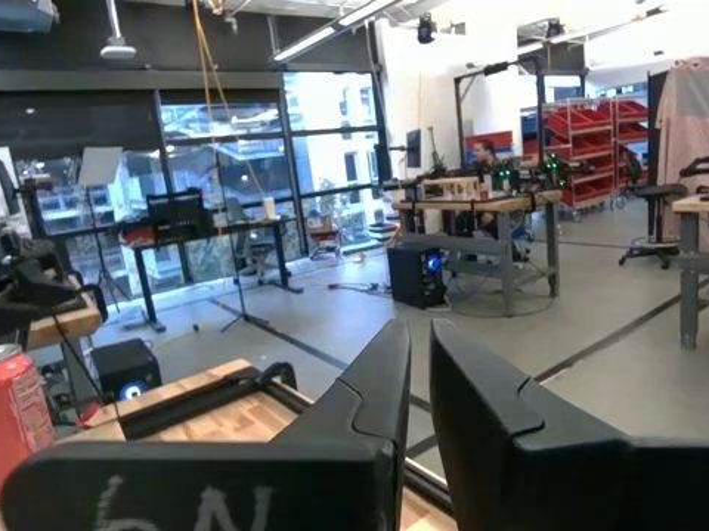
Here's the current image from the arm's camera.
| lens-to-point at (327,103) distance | 4.69m |
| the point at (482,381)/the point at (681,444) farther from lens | The point at (482,381) |
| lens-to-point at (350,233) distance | 4.84m |
